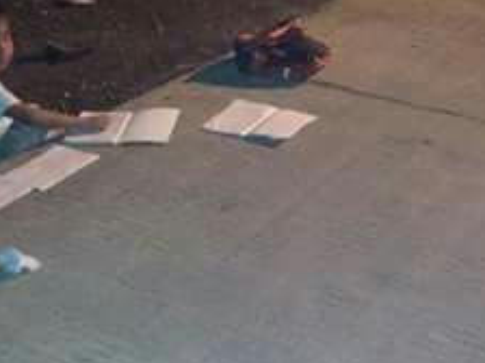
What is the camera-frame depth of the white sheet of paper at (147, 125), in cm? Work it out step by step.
Edges: (121, 141), (180, 110)
True size parallel to the image plane ~ 24.2 cm
Size in the image = sqrt((180 - 121)**2 + (141 - 110)**2) = 67 px
Focal length ~ 1280 px
Depth = focal length * true size / size in the image = 1280 * 24.2 / 67 = 462.3 cm
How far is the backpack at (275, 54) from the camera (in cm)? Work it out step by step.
Edges: (233, 50), (329, 50)
True size parallel to the image plane ~ 39.0 cm
Size in the image = 329 - 233 = 96 px
Depth = focal length * true size / size in the image = 1280 * 39.0 / 96 = 520.0 cm
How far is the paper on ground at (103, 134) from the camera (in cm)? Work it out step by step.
Edges: (65, 141), (133, 113)
True size parallel to the image plane ~ 26.1 cm
Size in the image = sqrt((133 - 65)**2 + (141 - 113)**2) = 74 px
Depth = focal length * true size / size in the image = 1280 * 26.1 / 74 = 451.5 cm
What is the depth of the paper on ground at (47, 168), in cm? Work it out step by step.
Edges: (6, 173), (99, 156)
True size parallel to the image plane ~ 31.9 cm
Size in the image = sqrt((99 - 6)**2 + (173 - 156)**2) = 95 px
Depth = focal length * true size / size in the image = 1280 * 31.9 / 95 = 429.8 cm
